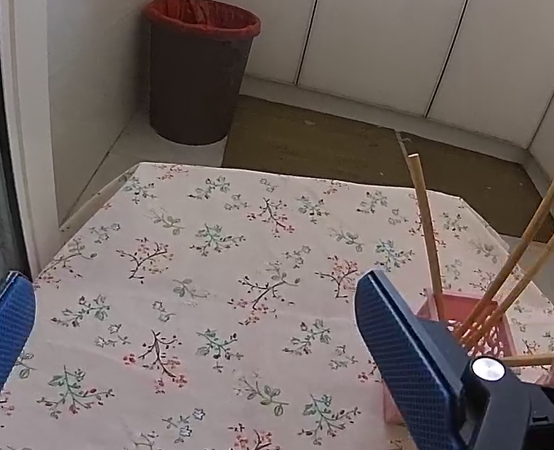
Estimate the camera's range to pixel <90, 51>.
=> 0.682 meters
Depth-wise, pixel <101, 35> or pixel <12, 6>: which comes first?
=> pixel <12, 6>
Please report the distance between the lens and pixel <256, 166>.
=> 1.035 meters
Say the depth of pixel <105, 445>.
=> 0.286 meters
